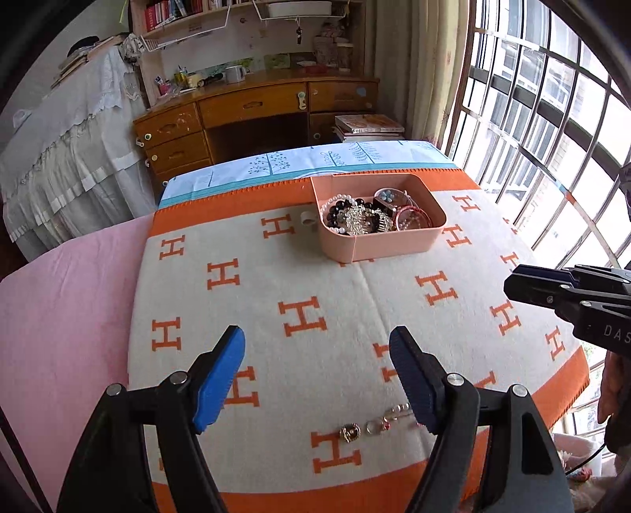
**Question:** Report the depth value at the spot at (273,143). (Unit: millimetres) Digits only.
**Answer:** 1362

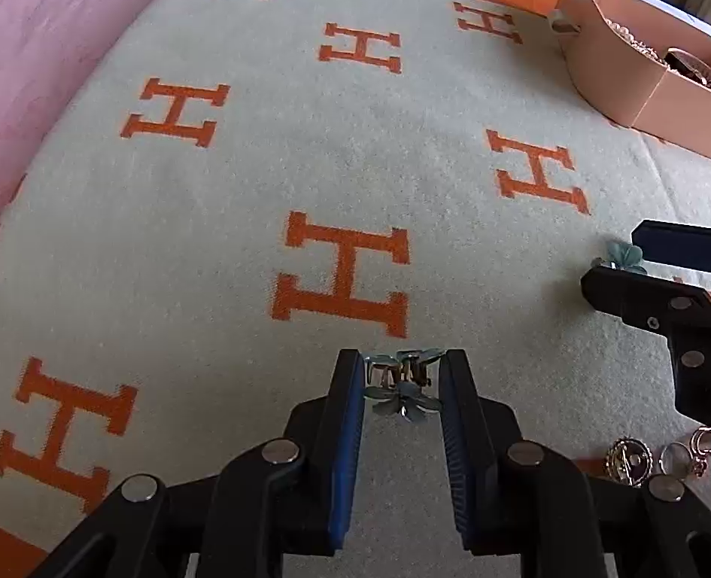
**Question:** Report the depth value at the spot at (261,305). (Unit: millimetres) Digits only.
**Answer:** 155

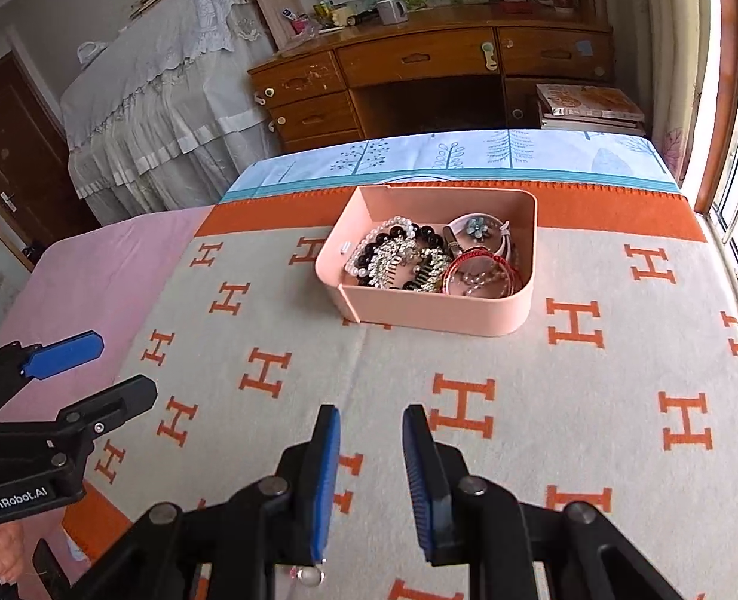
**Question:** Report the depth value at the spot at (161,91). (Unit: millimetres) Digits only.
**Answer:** 1160

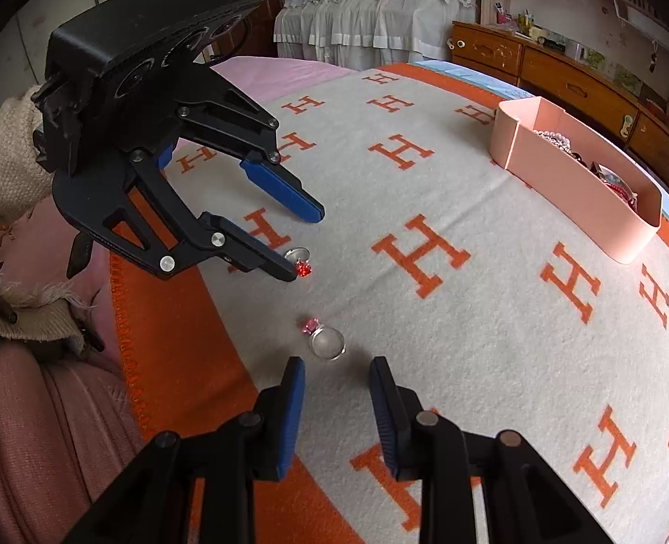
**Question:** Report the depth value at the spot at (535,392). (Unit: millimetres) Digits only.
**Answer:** 106

